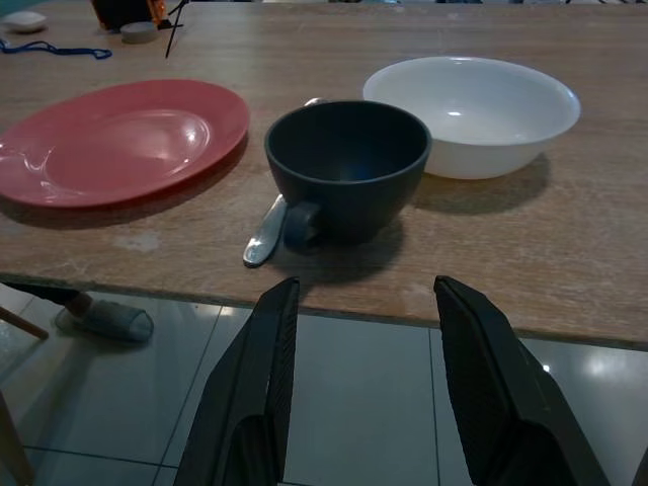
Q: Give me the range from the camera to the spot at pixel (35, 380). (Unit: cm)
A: Approx. 101.0 centimeters
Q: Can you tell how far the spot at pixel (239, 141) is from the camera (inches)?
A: Approx. 13.8 inches
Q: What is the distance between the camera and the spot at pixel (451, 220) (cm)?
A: Approx. 28.7 centimeters
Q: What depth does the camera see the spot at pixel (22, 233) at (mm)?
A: Approx. 293 millimeters
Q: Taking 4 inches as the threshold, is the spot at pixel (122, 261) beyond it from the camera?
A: Yes
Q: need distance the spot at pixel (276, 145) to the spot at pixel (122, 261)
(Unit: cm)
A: Approx. 12.7 centimeters
